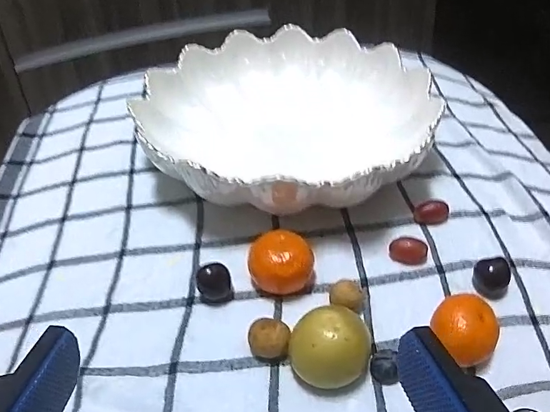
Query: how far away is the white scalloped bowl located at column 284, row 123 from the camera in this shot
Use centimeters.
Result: Around 44.7cm
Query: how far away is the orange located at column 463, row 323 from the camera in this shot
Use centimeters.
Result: Around 22.4cm
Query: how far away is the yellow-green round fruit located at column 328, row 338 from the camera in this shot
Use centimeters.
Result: Around 22.4cm
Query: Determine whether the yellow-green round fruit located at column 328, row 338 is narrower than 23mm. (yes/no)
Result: No
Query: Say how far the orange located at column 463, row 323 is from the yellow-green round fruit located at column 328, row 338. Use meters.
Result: Around 0.082m
